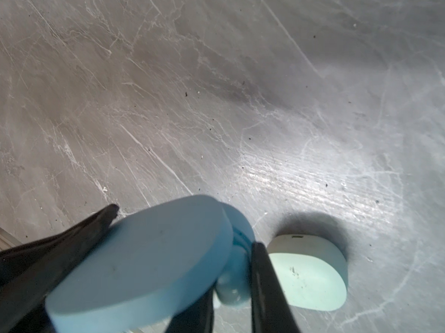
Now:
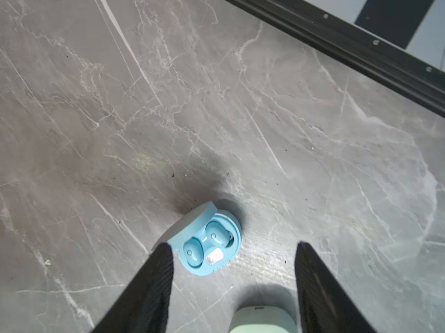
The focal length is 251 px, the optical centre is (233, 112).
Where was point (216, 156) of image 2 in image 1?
[227, 63]
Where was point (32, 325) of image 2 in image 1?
hidden
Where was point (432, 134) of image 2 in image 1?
out of view
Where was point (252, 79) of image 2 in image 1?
out of view
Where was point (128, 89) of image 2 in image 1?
[126, 4]
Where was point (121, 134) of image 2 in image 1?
[131, 57]
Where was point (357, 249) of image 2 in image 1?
[435, 165]
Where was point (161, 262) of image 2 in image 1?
on the gripper
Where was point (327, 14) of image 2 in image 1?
out of view
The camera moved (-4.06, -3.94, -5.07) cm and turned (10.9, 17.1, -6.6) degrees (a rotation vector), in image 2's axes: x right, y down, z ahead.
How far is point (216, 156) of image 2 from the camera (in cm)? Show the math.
Same point in image 1: (227, 63)
Lens distortion: small
Without the rotation = (227, 63) rotated by (-10.9, -17.1, 6.6) degrees = (153, 106)
Shift in x = 153 − 216 = -63 px
Pixels from centre = 153 − 233 = -80 px
Depth = (focal length × move right − pixels from centre × move ahead) / shift = (251 × (-4.06) − (-80) × (-5.07)) / (-63) = (-1019.06 − 405.6) / (-63) = -1424.66 / (-63) = 22.6 cm
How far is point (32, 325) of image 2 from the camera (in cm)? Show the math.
Same point in image 1: hidden, so can't triangulate
Depth ≈ 27.3 cm
